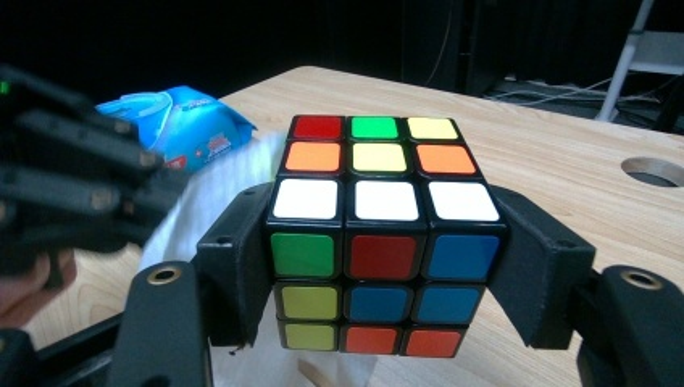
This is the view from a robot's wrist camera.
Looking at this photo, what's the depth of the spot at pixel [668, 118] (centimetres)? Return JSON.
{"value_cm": 83.0}
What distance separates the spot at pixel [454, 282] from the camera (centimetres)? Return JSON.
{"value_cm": 7.9}
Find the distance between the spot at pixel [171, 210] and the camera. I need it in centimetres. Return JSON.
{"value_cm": 9.9}
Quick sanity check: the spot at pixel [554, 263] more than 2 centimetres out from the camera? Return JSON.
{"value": true}
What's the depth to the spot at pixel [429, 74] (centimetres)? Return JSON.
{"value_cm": 145.0}
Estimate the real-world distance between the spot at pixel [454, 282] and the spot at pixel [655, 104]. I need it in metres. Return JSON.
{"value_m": 2.142}
